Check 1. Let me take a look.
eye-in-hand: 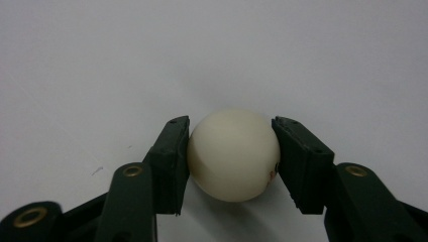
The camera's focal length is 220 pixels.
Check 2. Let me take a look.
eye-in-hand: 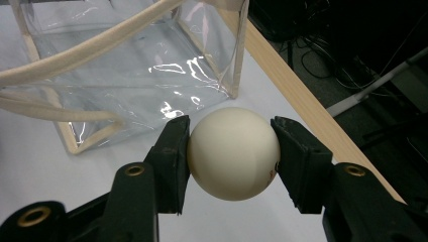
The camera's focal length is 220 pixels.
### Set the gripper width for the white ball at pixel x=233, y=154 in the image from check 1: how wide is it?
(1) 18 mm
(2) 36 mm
(2) 36 mm

